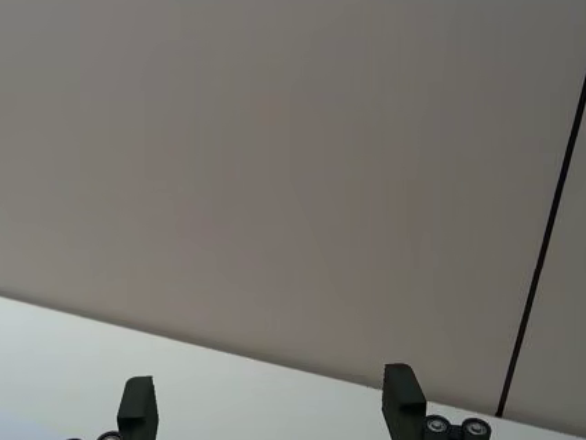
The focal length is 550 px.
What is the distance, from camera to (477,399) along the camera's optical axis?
44.6 centimetres

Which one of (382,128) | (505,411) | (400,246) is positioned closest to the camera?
(382,128)

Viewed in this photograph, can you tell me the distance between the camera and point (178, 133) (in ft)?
1.424

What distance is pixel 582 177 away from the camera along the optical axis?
0.360 metres

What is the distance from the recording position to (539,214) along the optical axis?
37.7 centimetres

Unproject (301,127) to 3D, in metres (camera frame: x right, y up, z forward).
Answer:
(0.005, 0.067, 0.403)

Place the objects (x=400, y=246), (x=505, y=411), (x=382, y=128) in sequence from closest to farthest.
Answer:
(x=382, y=128) < (x=400, y=246) < (x=505, y=411)

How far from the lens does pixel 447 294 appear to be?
419mm

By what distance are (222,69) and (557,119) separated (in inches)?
8.97

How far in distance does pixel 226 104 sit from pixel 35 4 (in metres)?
0.179

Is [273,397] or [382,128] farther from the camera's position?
[273,397]

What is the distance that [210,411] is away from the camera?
1.384 feet

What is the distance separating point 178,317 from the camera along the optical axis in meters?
0.506

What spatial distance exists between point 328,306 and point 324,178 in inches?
4.40

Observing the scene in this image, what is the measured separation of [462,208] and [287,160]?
0.131 m

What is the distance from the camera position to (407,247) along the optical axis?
1.361 feet

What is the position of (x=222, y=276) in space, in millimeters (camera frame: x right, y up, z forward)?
(-62, -50, 475)

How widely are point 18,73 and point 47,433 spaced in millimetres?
299

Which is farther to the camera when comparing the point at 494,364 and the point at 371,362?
the point at 371,362

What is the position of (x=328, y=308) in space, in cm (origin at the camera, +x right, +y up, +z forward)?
(3.0, -7.4, 45.5)

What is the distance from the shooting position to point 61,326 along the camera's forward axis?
0.508 meters

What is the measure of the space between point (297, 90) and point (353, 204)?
9.4 centimetres
